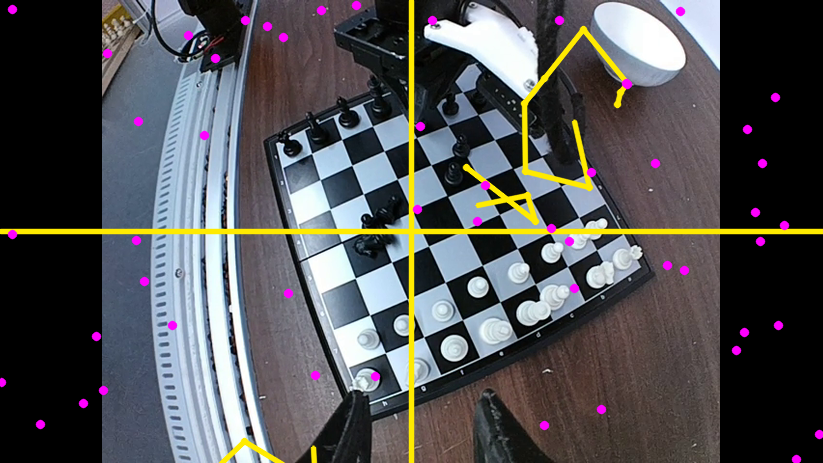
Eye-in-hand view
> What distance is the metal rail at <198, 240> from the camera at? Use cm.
approximately 29.5 cm
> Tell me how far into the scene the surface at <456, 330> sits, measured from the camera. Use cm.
approximately 23.5 cm
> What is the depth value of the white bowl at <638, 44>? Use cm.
approximately 30.1 cm
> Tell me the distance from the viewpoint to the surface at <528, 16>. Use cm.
approximately 36.1 cm
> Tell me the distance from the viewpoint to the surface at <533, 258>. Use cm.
approximately 24.7 cm
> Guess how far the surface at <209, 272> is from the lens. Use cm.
approximately 28.3 cm
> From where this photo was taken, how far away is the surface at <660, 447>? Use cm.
approximately 19.5 cm
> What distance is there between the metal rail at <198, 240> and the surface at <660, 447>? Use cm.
approximately 50.3 cm
